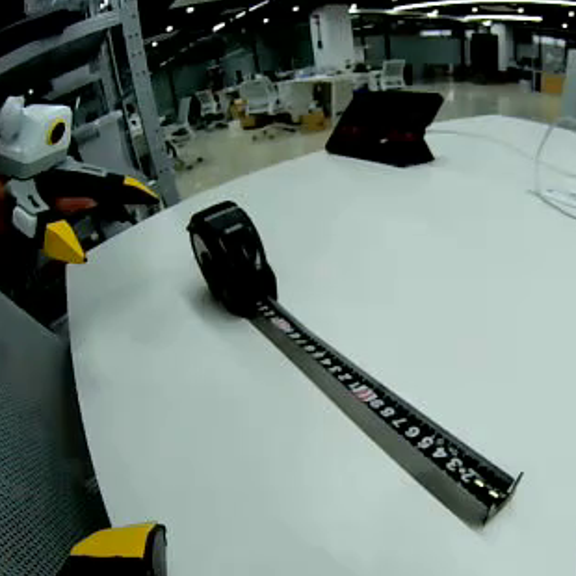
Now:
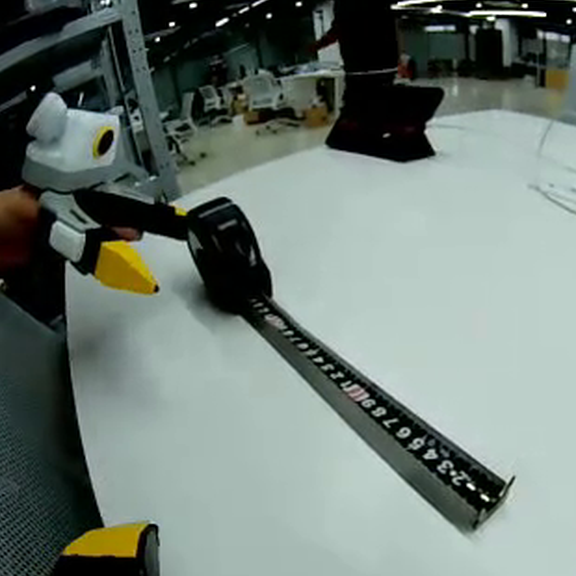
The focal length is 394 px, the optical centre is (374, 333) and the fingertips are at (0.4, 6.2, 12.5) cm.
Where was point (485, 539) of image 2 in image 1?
[493, 535]
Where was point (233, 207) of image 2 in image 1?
[238, 211]
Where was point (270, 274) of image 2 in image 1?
[275, 277]
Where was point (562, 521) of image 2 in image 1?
[562, 517]
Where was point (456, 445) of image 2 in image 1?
[463, 443]
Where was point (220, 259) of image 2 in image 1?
[225, 262]
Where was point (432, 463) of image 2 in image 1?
[441, 461]
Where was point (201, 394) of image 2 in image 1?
[210, 397]
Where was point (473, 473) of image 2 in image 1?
[481, 471]
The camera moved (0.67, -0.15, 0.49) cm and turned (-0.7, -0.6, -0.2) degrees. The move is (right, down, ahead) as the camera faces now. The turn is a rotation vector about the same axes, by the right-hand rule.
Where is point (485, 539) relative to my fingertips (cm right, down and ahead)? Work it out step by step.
In image 1: (493, 535)
Lens distortion: too large to triangulate
Estimated depth ≈ 15.5 cm
Right of the camera ≈ 5.0 cm
Down from the camera ≈ 9.3 cm
From the fingertips = (right, down, depth) − fingertips = (5.0, 9.3, 15.5) − (0.4, 6.2, 12.5) = (4.6, 3.1, 3.0) cm
Between the fingers? no
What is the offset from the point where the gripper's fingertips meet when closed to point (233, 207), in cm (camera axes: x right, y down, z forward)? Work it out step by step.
In image 1: (238, 211)
Lens distortion: too large to triangulate
Estimated depth ≈ 29.2 cm
Right of the camera ≈ -11.4 cm
Down from the camera ≈ -10.2 cm
From the fingertips = (right, down, depth) − fingertips = (-11.4, -10.2, 29.2) − (0.4, 6.2, 12.5) = (-11.8, -16.4, 16.7) cm
Between the fingers? no
